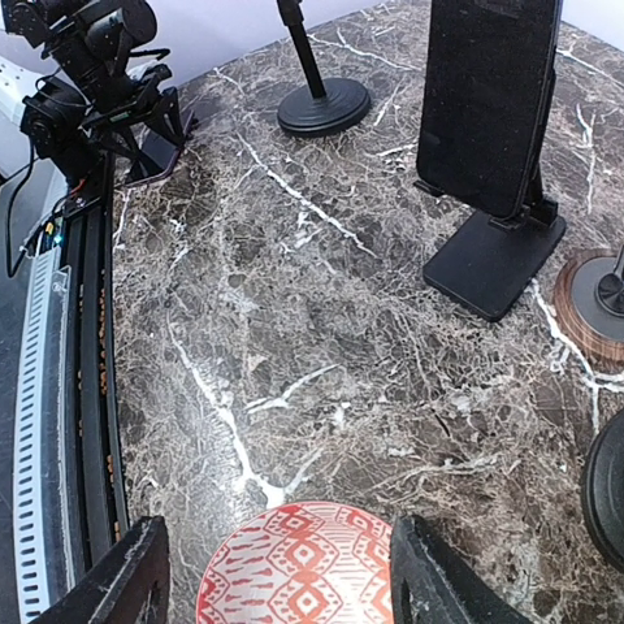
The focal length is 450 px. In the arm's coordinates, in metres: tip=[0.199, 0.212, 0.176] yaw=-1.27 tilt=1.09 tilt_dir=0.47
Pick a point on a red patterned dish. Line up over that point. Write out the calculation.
Red patterned dish: at (308, 562)
Where the gripper would land: (365, 564)
Offset right in the picture ~ -0.033 m
Offset up in the picture ~ 0.003 m
Picture right, in the arm's axes = (cos(yaw), sin(yaw)) = (cos(-1.27), sin(-1.27)) = (0.296, -0.955)
Picture up, in the arm's axes = (-sin(yaw), cos(yaw)) = (0.955, 0.296)
Move = offset right * picture right + offset up * picture up = -0.033 * (0.296, -0.955) + 0.003 * (0.955, 0.296) = (-0.007, 0.032) m
Goal = tip + move = (0.199, 0.212) + (-0.007, 0.032) = (0.192, 0.244) m
Distance to move = sqrt((-0.007)**2 + 0.032**2) = 0.033 m
Lined up before moving (within 0.02 m)? 0.033 >= 0.02, so no
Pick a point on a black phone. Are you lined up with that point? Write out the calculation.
Black phone: at (490, 77)
Where the gripper would land: (365, 564)
Offset right in the picture ~ 0.107 m
Offset up in the picture ~ 0.191 m
Picture right, in the arm's axes = (cos(yaw), sin(yaw)) = (cos(-1.27), sin(-1.27)) = (0.296, -0.955)
Picture up, in the arm's axes = (-sin(yaw), cos(yaw)) = (0.955, 0.296)
Move = offset right * picture right + offset up * picture up = 0.107 * (0.296, -0.955) + 0.191 * (0.955, 0.296) = (0.214, -0.046) m
Goal = tip + move = (0.199, 0.212) + (0.214, -0.046) = (0.413, 0.166) m
Distance to move = sqrt(0.214**2 + (-0.046)**2) = 0.219 m
Lined up (within 0.02 m)? 0.219 >= 0.02, so no
